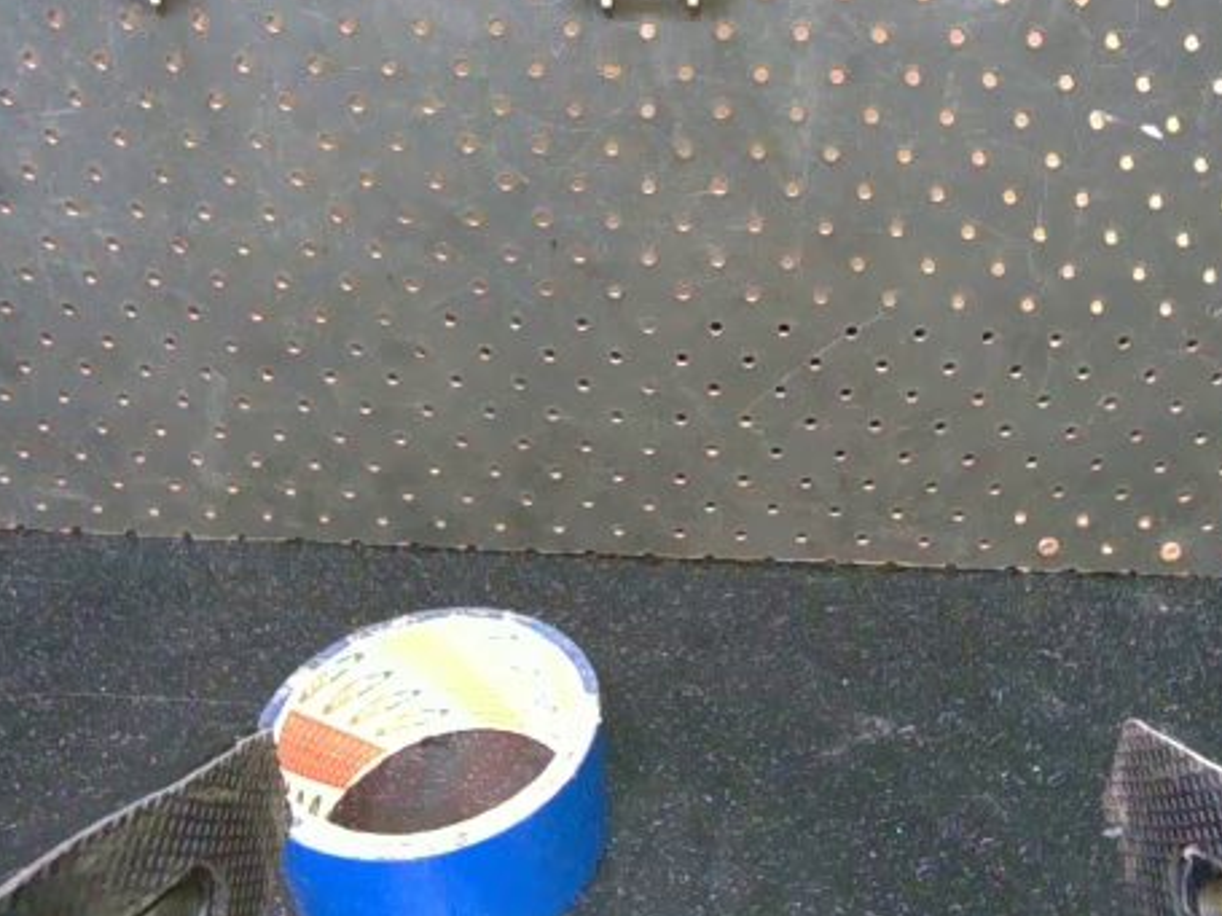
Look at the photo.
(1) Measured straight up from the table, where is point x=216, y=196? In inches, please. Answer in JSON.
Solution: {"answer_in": 5.8}
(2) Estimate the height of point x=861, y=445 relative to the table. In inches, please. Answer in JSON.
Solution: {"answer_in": 2.2}
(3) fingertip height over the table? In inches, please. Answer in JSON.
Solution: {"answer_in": 6.1}
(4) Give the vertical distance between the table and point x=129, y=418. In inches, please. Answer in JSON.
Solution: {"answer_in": 2.2}
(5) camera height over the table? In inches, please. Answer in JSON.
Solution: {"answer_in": 9.2}
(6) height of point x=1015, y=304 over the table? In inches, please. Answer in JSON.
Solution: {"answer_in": 4.5}
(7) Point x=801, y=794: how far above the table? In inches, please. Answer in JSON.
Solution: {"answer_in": 0.0}
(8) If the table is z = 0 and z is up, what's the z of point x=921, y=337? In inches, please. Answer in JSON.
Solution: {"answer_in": 4.0}
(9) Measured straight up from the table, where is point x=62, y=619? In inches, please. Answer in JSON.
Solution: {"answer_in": 0.0}
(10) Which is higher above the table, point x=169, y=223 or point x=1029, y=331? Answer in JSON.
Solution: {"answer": "point x=169, y=223"}
